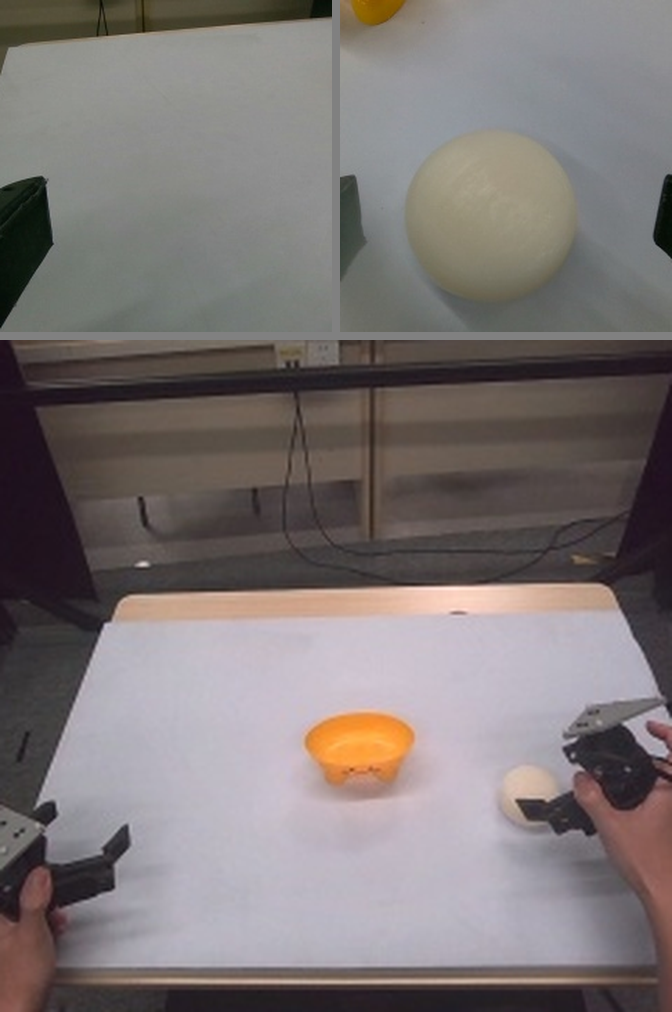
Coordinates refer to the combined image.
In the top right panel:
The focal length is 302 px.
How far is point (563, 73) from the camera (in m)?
0.173
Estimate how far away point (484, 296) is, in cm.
10.4
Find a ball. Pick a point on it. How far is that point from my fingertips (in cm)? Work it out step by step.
Where the fingertips would meet: at (502, 183), depth: about 11.2 cm
Ball: at (491, 214), depth: about 10.5 cm
Ahead = object depth - fingertip depth = 10.5 - 11.2 = -0.7 cm
Right of the fingertips: about -0.5 cm
Down from the fingertips: about 1.1 cm
Distance = sqrt(ahead^2 + right^2 + down^2) = sqrt((-0.7)^2 + (-0.5)^2 + 1.1^2) = 1.4 cm
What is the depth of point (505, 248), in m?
0.101
